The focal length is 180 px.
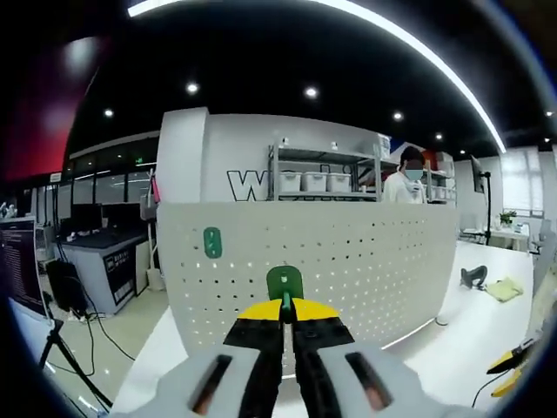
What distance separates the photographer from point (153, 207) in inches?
76.90

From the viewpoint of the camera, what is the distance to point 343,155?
241.6 cm

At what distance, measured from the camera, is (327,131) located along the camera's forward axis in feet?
9.496

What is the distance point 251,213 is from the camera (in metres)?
0.252

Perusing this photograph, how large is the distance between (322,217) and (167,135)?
276.5cm

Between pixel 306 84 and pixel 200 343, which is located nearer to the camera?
pixel 200 343

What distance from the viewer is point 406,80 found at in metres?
1.716

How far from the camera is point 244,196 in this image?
2.643m

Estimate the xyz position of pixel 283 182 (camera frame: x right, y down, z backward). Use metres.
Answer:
(-0.002, -0.372, -2.194)

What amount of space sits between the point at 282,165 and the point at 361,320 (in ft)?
8.535

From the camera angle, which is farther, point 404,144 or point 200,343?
point 404,144

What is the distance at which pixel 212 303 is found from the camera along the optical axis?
9.72 inches

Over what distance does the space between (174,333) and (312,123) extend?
3.199 m

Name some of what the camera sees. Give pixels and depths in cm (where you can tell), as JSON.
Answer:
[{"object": "tripod leg", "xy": [61, 347]}, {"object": "green hook assembly", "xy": [285, 283], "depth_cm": 12.0}, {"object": "long curved light strip", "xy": [418, 48]}, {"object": "yellow cloth", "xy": [505, 289]}, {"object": "metal shelf rack", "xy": [326, 170]}]

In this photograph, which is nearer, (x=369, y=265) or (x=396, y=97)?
(x=369, y=265)

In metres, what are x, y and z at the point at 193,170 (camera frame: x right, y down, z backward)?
(-1.209, -0.580, -2.221)

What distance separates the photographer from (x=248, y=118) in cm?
262.6

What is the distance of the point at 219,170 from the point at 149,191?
1.089m
